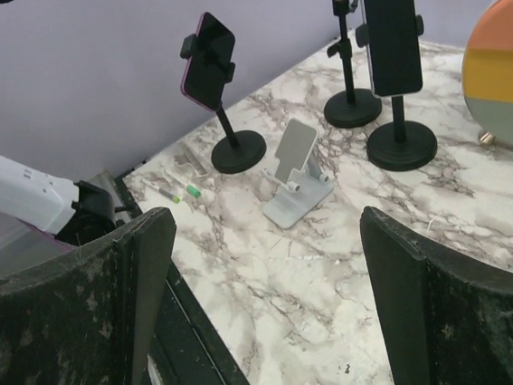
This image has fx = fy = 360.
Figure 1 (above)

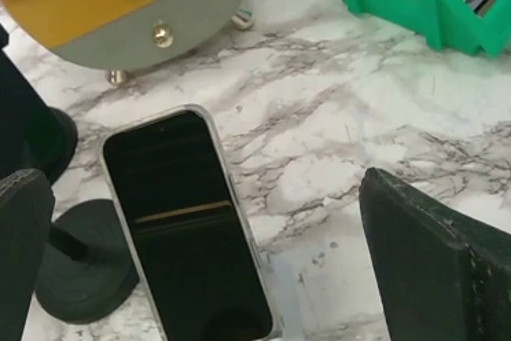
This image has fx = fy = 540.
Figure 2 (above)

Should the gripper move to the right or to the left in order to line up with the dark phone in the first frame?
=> right
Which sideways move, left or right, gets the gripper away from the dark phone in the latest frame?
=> right
